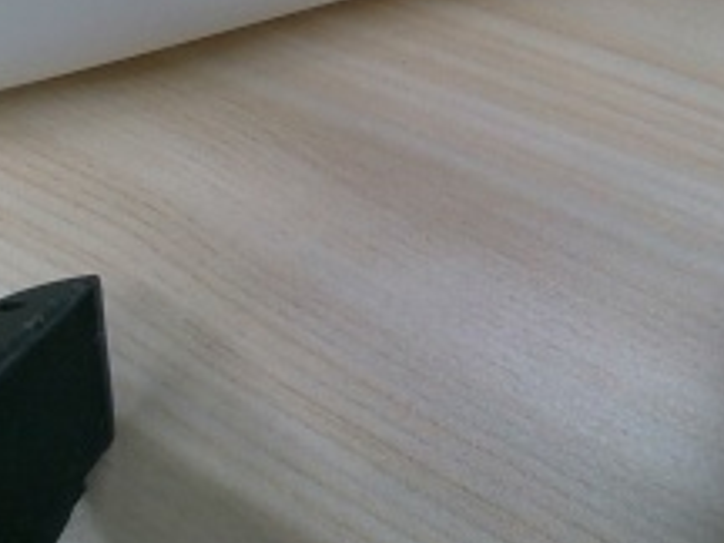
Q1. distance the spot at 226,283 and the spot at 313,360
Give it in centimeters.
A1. Around 2.3 cm

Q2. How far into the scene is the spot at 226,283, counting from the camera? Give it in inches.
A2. Around 5.5 in

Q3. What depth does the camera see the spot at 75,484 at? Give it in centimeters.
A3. Around 8.9 cm

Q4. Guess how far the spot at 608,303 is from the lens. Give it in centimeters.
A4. Around 13.2 cm

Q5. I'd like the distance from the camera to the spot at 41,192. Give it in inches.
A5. Around 6.0 in

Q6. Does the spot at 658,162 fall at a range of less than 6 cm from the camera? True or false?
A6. False

